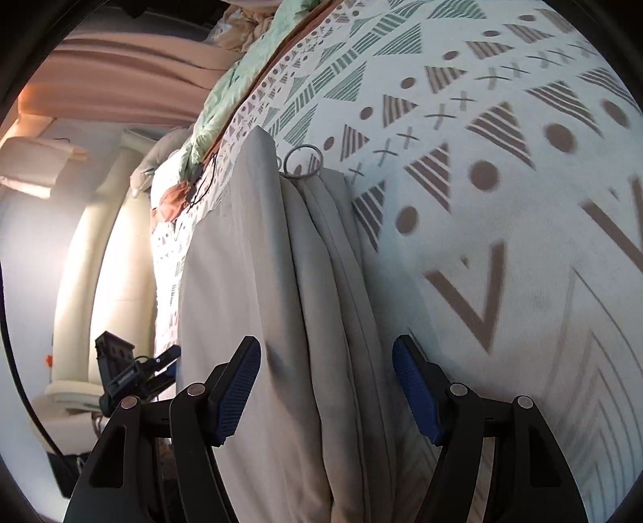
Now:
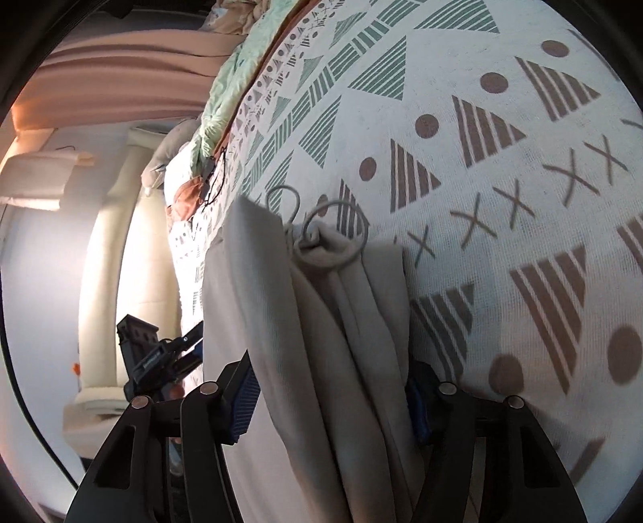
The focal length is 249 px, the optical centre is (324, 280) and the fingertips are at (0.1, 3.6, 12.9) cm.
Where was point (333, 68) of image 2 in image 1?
[315, 84]
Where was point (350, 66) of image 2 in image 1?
[327, 83]
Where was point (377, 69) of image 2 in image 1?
[344, 84]
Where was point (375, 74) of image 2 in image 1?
[342, 87]
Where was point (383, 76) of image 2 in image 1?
[347, 88]
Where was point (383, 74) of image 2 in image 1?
[347, 87]
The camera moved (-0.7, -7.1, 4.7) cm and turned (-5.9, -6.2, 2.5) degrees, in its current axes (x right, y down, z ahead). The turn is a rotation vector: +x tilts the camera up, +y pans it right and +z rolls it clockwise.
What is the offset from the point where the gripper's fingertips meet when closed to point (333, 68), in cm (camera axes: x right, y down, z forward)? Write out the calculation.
Same point in image 1: (315, 84)
Lens distortion: too large to triangulate
Estimated depth ≈ 16.2 cm
Right of the camera ≈ 0.8 cm
Down from the camera ≈ -18.9 cm
Offset = (right, down, depth) - fingertips = (0.8, -18.9, 16.2) - (0.1, 3.6, 12.9) = (0.7, -22.5, 3.3) cm
If I closed now, would that point be between the fingertips? no
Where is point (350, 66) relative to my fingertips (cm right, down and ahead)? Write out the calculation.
Same point in image 1: (327, 83)
Lens distortion: too large to triangulate
Estimated depth ≈ 14.2 cm
Right of the camera ≈ 2.1 cm
Down from the camera ≈ -16.9 cm
Offset = (right, down, depth) - fingertips = (2.1, -16.9, 14.2) - (0.1, 3.6, 12.9) = (2.0, -20.5, 1.3) cm
If I closed now, would that point be between the fingertips? no
